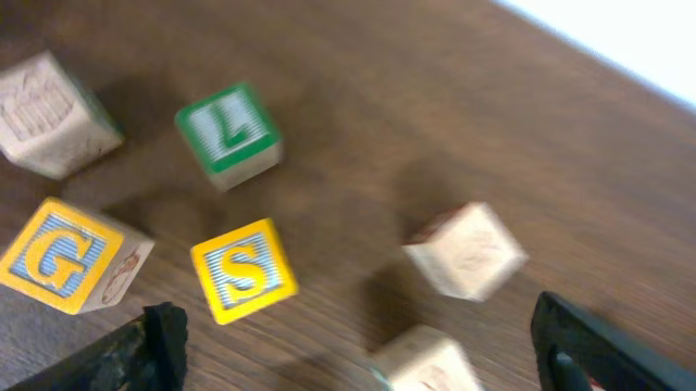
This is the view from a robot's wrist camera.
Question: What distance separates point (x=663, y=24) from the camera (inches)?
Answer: Roughly 7.8 in from the viewpoint.

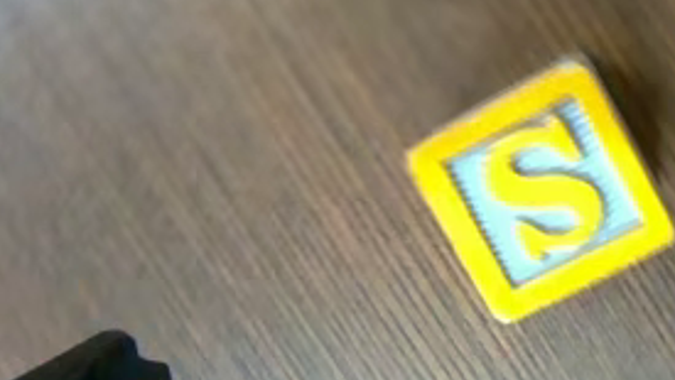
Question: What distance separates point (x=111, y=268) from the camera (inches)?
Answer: Roughly 7.1 in from the viewpoint.

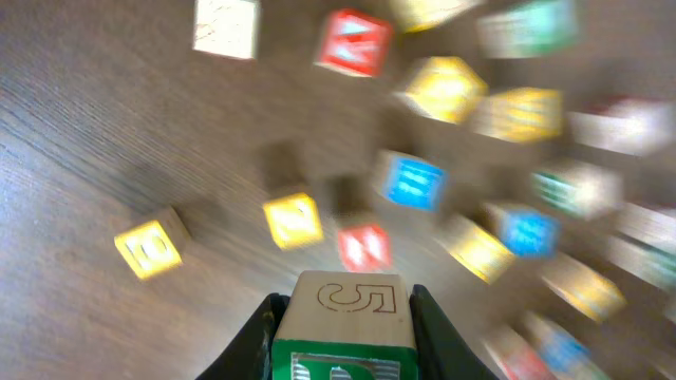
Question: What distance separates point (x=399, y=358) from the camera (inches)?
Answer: Roughly 2.7 in from the viewpoint.

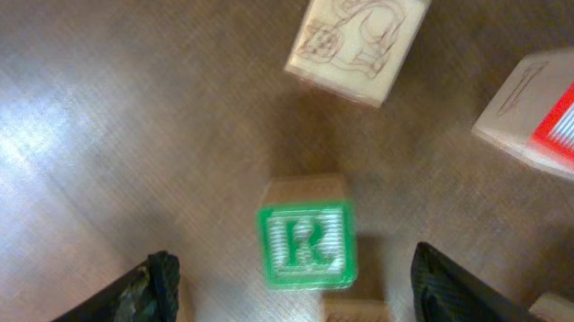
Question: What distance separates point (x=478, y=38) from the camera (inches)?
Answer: Roughly 4.3 in from the viewpoint.

